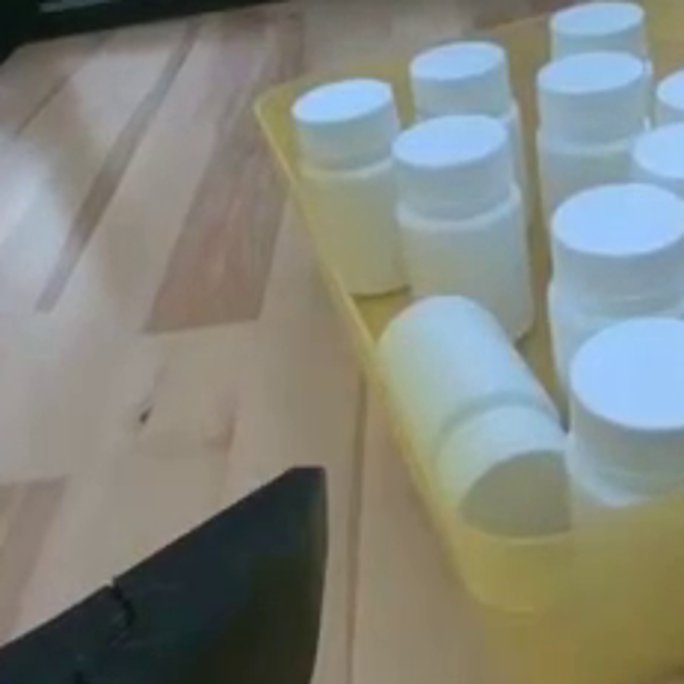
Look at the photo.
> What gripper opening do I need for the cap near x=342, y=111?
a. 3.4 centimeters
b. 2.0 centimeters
a.
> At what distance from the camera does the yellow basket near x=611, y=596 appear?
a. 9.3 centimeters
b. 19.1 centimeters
b.
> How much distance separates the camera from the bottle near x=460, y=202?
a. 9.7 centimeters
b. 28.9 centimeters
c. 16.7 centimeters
b.
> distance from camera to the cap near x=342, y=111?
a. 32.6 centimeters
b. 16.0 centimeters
a.
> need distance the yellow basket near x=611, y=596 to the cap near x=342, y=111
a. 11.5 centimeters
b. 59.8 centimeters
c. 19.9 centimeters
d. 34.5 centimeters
c.
